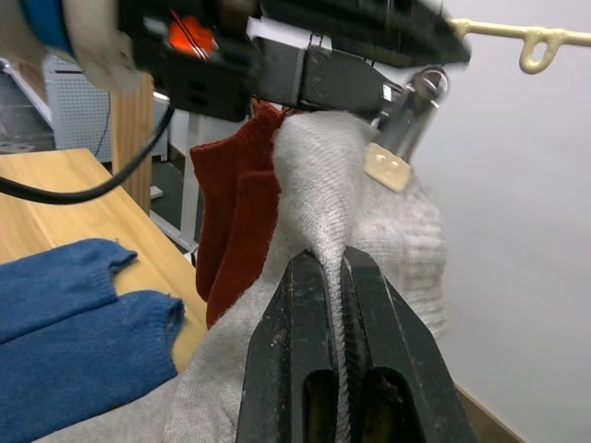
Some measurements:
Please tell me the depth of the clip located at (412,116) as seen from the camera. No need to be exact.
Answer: Approximately 14cm.
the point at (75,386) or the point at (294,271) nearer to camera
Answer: The point at (294,271) is closest.
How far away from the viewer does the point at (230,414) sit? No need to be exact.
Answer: The depth is 11cm.
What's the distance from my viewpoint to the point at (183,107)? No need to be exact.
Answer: About 13cm.
